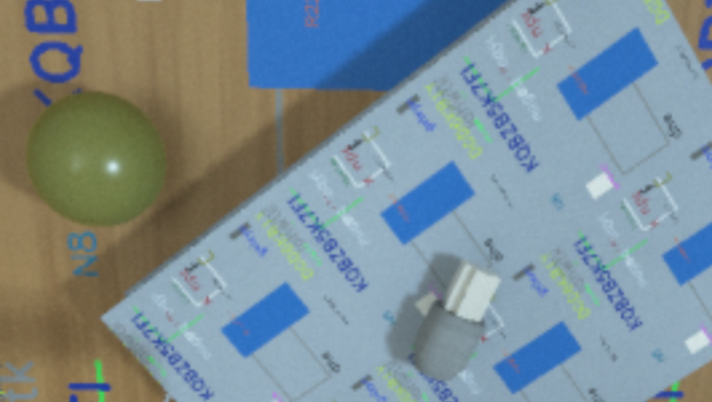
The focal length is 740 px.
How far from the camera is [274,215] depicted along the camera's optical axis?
224 millimetres

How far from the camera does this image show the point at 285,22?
240 mm

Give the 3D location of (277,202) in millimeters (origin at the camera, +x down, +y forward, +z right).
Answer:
(1, 223, -24)

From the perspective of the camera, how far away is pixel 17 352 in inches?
10.17

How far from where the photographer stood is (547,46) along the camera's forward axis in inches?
8.49

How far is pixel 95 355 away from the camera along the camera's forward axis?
259mm

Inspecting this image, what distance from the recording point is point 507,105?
0.716 feet

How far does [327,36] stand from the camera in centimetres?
24.0

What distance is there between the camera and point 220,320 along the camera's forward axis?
0.752 ft

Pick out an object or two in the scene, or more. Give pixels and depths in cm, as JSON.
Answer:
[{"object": "plug", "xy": [456, 322], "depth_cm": 21.5}, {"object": "book", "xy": [507, 183], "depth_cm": 22.2}, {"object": "ball", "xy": [95, 159], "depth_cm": 20.7}]
